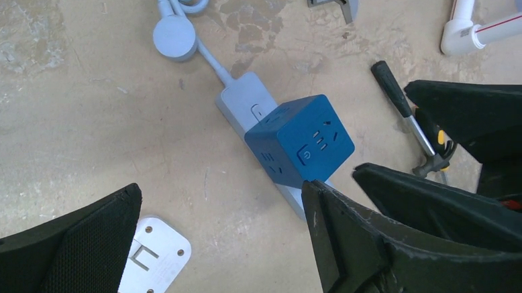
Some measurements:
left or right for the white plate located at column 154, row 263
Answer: left
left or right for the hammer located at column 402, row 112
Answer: right
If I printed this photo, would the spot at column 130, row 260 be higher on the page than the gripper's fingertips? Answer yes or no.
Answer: no
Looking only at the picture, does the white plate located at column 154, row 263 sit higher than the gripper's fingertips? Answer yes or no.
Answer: no
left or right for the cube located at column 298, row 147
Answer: right
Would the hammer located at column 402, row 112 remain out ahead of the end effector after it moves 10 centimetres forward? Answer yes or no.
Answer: yes
